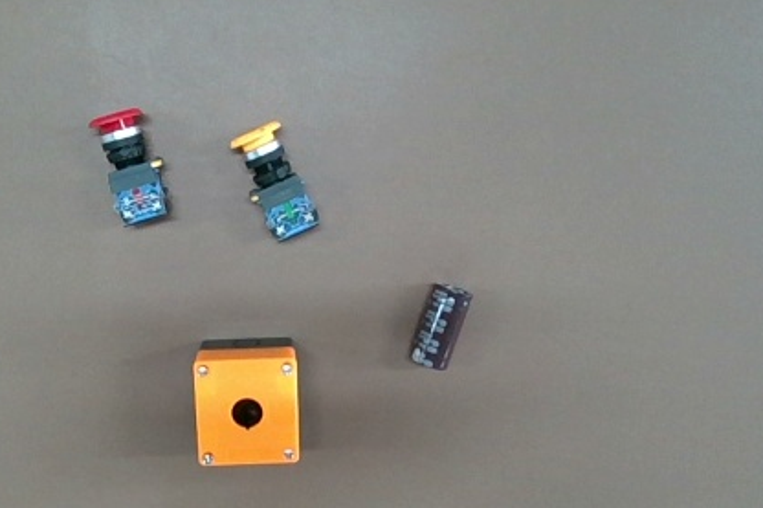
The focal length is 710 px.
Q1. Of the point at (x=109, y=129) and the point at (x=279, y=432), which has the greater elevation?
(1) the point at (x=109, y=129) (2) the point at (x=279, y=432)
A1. 2

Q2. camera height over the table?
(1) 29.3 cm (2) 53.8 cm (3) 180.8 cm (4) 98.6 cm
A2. 2

